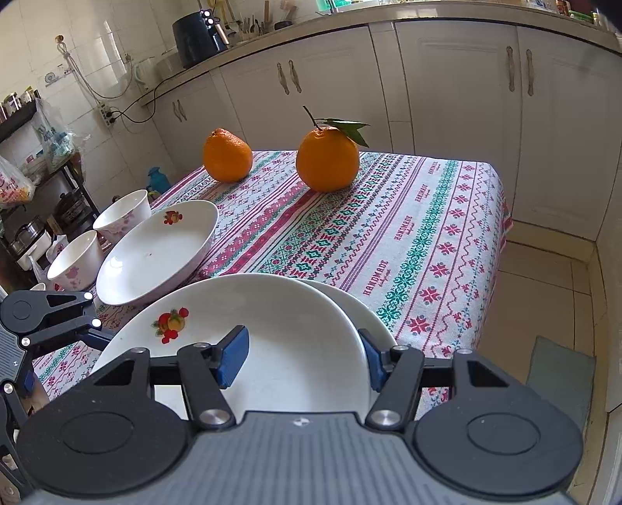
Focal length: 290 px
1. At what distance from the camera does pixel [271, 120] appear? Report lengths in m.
1.175 m.
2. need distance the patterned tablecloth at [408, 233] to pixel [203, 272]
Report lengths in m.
0.216 m.
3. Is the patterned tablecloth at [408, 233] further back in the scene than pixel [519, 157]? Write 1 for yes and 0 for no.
0
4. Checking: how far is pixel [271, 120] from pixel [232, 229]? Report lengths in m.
1.023 m.
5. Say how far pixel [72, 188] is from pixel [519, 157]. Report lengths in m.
2.214 m.
